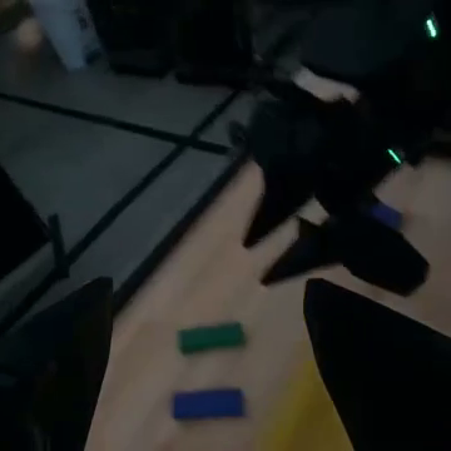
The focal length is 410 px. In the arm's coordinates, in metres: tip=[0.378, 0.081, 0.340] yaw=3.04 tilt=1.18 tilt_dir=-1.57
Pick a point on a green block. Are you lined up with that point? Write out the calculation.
Green block: pixel (209, 337)
Spot straight below the gripper: below the picture
Offset right in the picture ≈ -0.047 m
Offset up in the picture ≈ 0.191 m
Picture right, in the arm's axes = (cos(yaw), sin(yaw)) = (cos(3.04), sin(3.04)) = (-0.995, 0.101)
Picture up, in the arm's axes = (-sin(yaw), cos(yaw)) = (-0.101, -0.995)
Move = offset right * picture right + offset up * picture up = -0.047 * (-0.995, 0.101) + 0.191 * (-0.101, -0.995) = (0.027, -0.195) m
Target = tip + move = (0.378, 0.081) + (0.027, -0.195) = (0.405, -0.114) m
Length of the move = sqrt(0.027^2 + (-0.195)^2) = 0.197 m
Lined up (within 0.02 m)? 0.197 >= 0.02, so no
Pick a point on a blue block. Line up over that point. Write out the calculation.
Blue block: pixel (208, 404)
Spot straight below the gripper: below the picture
Offset right in the picture ≈ -0.053 m
Offset up in the picture ≈ 0.116 m
Picture right, in the arm's axes = (cos(yaw), sin(yaw)) = (cos(3.04), sin(3.04)) = (-0.995, 0.101)
Picture up, in the arm's axes = (-sin(yaw), cos(yaw)) = (-0.101, -0.995)
Move = offset right * picture right + offset up * picture up = -0.053 * (-0.995, 0.101) + 0.116 * (-0.101, -0.995) = (0.041, -0.121) m
Target = tip + move = (0.378, 0.081) + (0.041, -0.121) = (0.419, -0.040) m
Length of the move = sqrt(0.041^2 + (-0.121)^2) = 0.128 m
Lined up already (within 0.02 m)? 0.128 >= 0.02, so no
